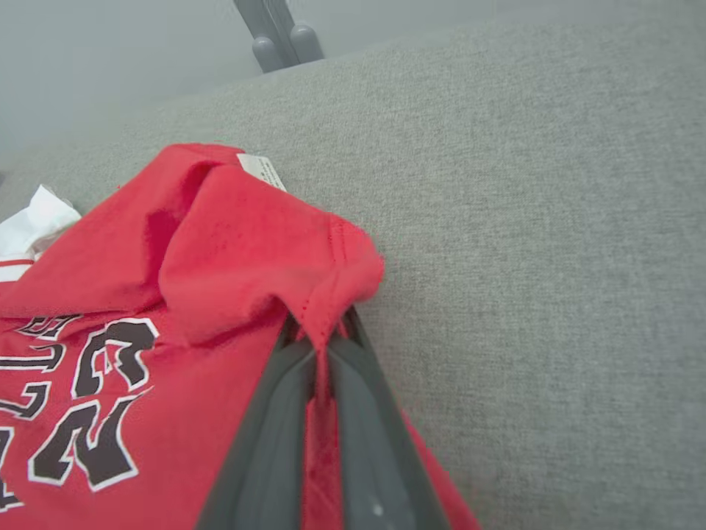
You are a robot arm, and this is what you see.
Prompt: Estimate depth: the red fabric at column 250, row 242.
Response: 148 mm

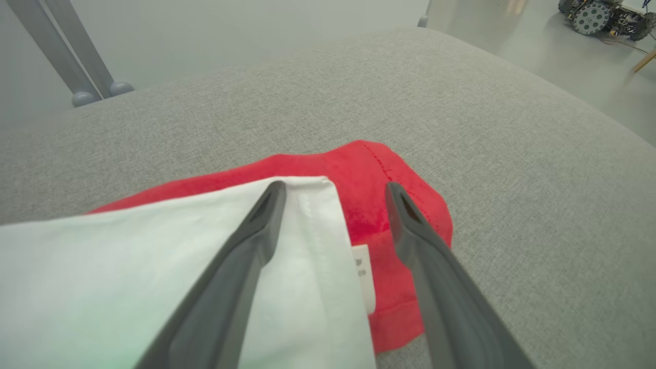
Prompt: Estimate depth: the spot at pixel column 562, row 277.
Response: 166 mm

